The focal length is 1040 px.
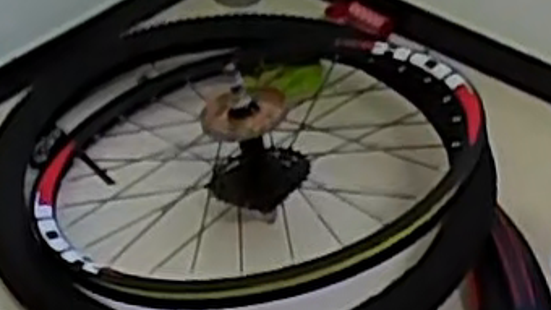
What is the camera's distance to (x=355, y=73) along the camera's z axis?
3.803 feet

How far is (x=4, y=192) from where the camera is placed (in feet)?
3.506

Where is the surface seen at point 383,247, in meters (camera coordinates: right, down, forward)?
(0.093, 0.080, 0.901)

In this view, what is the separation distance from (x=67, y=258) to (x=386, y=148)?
0.327m

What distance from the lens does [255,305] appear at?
0.873 metres

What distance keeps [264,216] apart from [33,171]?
0.836 feet

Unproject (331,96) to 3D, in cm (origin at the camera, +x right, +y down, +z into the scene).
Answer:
(5.7, -6.0, 108.3)

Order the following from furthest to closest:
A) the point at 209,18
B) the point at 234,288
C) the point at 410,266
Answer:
the point at 209,18 → the point at 410,266 → the point at 234,288

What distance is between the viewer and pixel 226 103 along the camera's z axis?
1021 mm

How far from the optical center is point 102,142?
1118mm

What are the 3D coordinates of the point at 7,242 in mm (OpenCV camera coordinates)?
(-261, 85, 1004)

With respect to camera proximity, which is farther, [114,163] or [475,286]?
[114,163]

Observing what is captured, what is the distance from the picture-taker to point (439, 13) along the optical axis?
1.295 metres

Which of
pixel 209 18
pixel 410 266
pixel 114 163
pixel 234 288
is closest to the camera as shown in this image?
pixel 234 288

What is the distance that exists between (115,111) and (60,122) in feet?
0.209

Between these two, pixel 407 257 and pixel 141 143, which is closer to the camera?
pixel 407 257

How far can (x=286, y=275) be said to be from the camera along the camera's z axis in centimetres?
87.2

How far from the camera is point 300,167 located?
105.9cm

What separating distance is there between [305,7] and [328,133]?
0.330 m

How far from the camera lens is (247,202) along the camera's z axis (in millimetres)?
1054

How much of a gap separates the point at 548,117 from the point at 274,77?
12.29 inches

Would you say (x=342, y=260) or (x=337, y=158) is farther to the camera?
(x=337, y=158)

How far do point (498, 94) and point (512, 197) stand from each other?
11.6 centimetres
